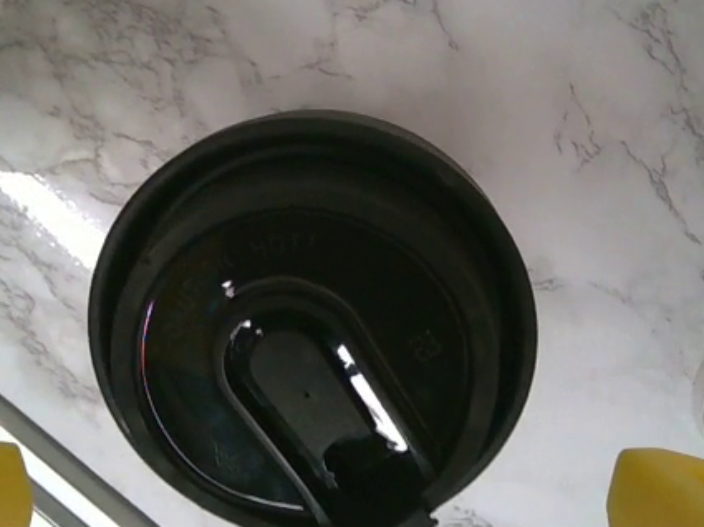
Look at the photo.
Operator: distance from camera to the black lid in centimeters?
Robot: About 11.3 cm.
Operator: Quick check: width of the black lid in centimeters?
Robot: About 8.2 cm.
